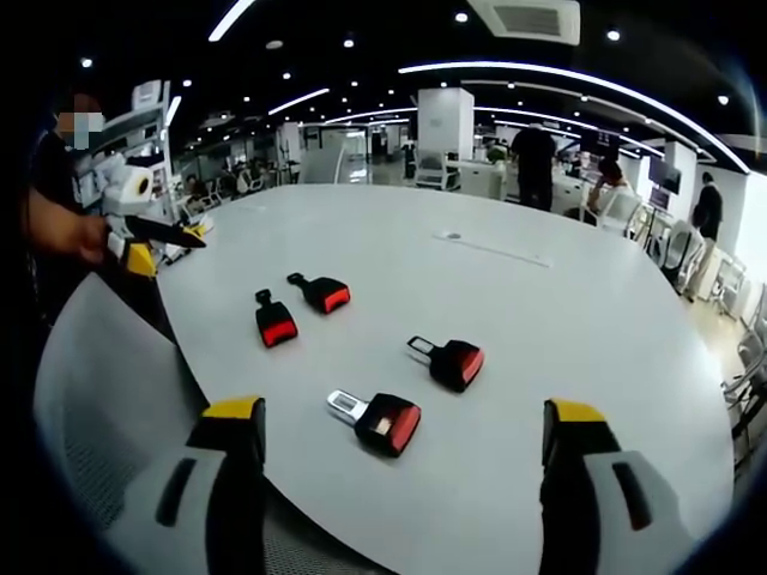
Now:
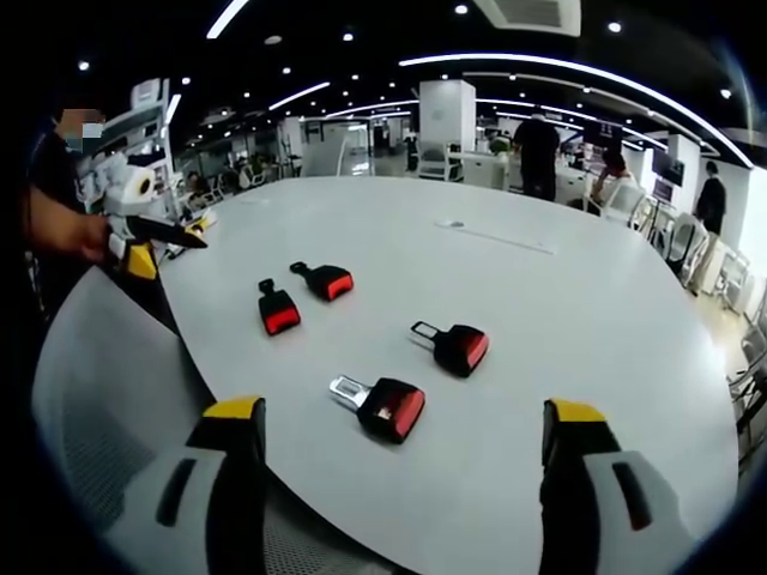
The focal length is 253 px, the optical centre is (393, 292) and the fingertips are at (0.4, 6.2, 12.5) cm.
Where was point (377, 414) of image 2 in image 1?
[373, 429]
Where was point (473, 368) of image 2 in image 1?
[469, 383]
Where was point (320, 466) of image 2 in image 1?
[318, 478]
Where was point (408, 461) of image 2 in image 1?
[404, 474]
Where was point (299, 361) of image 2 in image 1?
[296, 373]
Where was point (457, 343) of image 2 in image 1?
[452, 358]
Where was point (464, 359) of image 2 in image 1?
[459, 375]
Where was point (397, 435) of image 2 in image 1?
[393, 449]
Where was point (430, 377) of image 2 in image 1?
[426, 392]
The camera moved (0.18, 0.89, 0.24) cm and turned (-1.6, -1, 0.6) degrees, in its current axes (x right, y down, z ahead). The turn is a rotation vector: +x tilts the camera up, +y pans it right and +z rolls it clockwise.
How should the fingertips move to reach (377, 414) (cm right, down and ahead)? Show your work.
Match in image 1: (373, 429)
Lens distortion: too large to triangulate
Estimated depth ≈ 19.0 cm
Right of the camera ≈ -1.3 cm
Down from the camera ≈ 10.0 cm
From the fingertips = (right, down, depth) - fingertips = (-1.3, 10.0, 19.0) - (0.4, 6.2, 12.5) = (-1.7, 3.8, 6.5) cm
If I closed now, would that point be between the fingertips? no
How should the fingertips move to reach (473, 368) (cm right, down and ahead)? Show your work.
Match in image 1: (469, 383)
Lens distortion: small
Without the rotation = (469, 383) rotated by (1.6, 1, -0.6) degrees = (474, 375)
Parallax in y = 375 - 368 = 7 px, too small to triangulate
Estimated depth ≈ 24.5 cm
Right of the camera ≈ 8.4 cm
Down from the camera ≈ 7.9 cm
From the fingertips = (right, down, depth) - fingertips = (8.4, 7.9, 24.5) - (0.4, 6.2, 12.5) = (8.0, 1.7, 12.0) cm
If I closed now, would that point be between the fingertips? no
